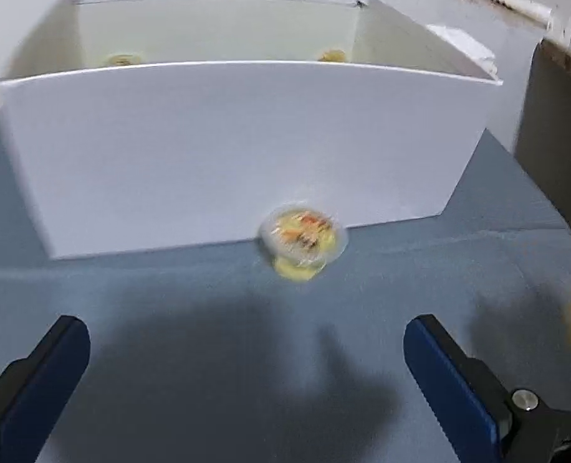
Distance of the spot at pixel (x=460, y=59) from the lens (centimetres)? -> 23.6 centimetres
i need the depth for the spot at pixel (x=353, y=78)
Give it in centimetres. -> 17.1 centimetres
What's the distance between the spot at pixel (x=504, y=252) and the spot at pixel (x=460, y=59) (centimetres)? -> 15.3 centimetres
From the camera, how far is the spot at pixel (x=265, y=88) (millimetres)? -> 162 millimetres
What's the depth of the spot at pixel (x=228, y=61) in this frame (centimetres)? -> 14.8 centimetres
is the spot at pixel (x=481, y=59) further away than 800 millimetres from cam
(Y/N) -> N
